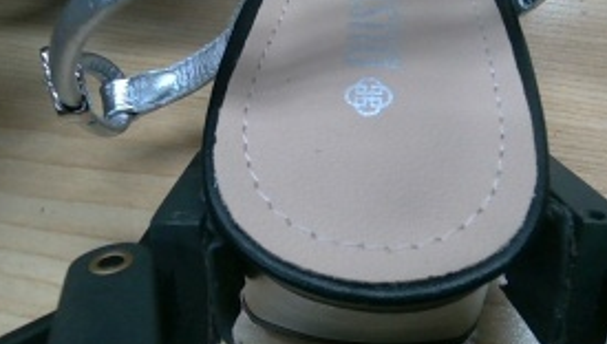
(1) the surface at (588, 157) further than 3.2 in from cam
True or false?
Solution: True.
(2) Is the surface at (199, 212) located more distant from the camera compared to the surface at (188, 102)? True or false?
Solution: False.
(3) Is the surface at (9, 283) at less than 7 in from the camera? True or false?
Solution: True.
